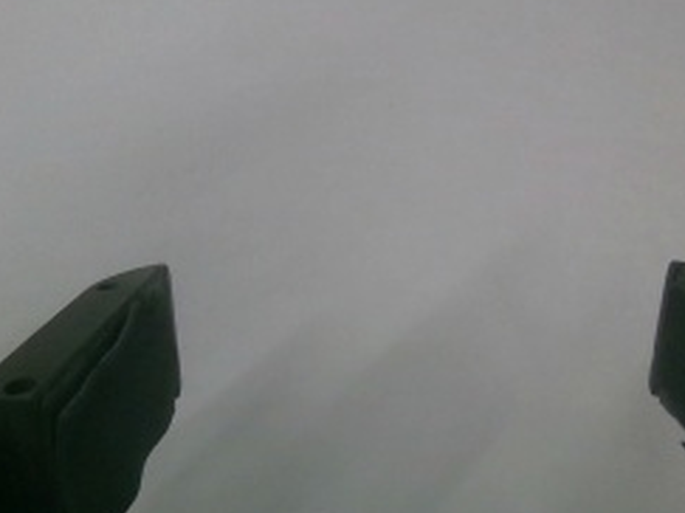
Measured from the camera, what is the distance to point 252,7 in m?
0.188

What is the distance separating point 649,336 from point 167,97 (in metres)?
0.136

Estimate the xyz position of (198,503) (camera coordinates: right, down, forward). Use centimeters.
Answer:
(-2.7, 4.7, 11.6)

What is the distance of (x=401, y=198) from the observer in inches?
6.09

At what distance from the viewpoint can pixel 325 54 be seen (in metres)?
0.179

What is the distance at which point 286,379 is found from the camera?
130mm

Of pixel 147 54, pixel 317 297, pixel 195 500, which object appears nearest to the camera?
pixel 195 500

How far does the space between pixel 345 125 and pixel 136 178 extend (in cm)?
5.6

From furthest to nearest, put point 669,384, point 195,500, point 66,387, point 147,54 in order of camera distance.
point 147,54 > point 195,500 > point 669,384 > point 66,387

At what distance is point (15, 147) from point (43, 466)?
117 mm

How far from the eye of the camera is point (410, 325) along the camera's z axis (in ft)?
0.451

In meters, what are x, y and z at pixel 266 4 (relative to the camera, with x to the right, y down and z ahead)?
(-0.023, -0.078, 0.188)

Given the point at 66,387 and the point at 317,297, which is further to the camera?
the point at 317,297

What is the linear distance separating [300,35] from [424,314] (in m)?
0.095

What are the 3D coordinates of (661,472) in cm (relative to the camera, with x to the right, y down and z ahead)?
(6.5, 4.4, 12.4)

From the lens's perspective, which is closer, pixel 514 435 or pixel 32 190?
pixel 514 435

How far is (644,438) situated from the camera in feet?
0.416

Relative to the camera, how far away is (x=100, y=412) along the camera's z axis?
0.072 meters

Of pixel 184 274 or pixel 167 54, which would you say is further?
pixel 167 54

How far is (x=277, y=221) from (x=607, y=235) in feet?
0.271

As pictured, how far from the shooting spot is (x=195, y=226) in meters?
0.147

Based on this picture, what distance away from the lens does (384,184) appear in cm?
15.7
